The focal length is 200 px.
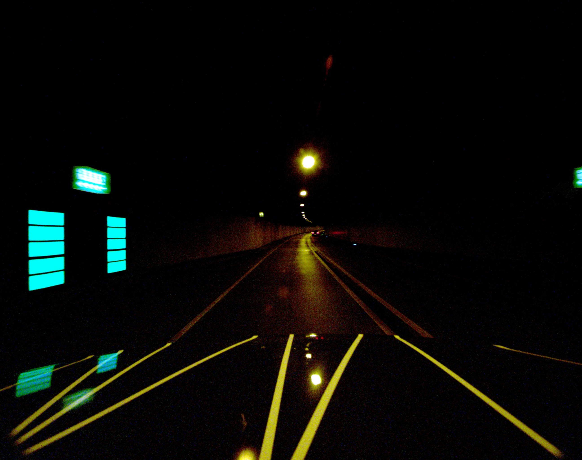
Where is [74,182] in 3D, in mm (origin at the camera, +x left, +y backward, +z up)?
(5697, -5357, 1302)

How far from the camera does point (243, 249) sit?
14.8 metres

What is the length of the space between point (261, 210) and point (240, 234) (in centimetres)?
551

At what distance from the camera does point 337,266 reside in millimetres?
8986

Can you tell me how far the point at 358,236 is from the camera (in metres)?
21.1

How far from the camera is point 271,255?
14.3m

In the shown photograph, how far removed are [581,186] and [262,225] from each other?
57.7 feet

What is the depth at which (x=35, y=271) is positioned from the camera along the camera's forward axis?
449 cm

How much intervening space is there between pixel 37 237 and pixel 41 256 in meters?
0.45

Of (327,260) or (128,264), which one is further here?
(327,260)

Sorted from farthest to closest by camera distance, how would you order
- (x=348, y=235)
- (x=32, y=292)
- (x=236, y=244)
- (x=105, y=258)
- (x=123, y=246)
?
1. (x=348, y=235)
2. (x=236, y=244)
3. (x=123, y=246)
4. (x=105, y=258)
5. (x=32, y=292)

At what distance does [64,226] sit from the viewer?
16.8ft

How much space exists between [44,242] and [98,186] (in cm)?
169

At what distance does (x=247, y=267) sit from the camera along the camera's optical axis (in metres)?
9.65

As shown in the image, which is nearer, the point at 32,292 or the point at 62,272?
the point at 32,292

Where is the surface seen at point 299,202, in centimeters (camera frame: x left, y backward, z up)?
(-89, -2448, 359)

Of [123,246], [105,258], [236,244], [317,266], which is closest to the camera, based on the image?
[105,258]

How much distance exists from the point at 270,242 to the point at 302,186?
11.1 metres

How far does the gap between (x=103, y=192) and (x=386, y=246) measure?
51.1 ft

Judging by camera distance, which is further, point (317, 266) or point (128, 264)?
point (317, 266)

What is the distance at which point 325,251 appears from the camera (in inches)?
576

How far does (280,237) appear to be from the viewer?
3451cm

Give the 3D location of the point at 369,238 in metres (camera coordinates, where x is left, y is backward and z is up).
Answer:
(-6.71, -17.84, -0.56)
